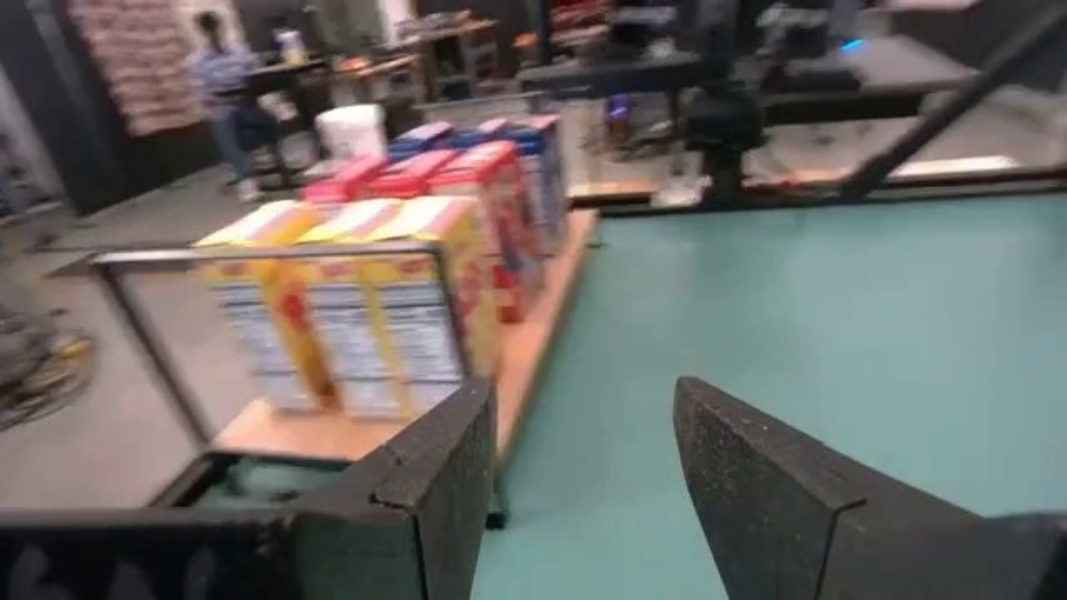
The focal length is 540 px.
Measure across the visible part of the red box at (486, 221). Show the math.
Real size ≈ 13.4 cm
Edge pixels: (469, 150), (511, 322)
Size in pixels = √((511 − 469)² + (322 − 150)²) = 177 px
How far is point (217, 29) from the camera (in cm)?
378.5
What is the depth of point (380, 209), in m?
0.324
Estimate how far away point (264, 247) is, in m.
0.284
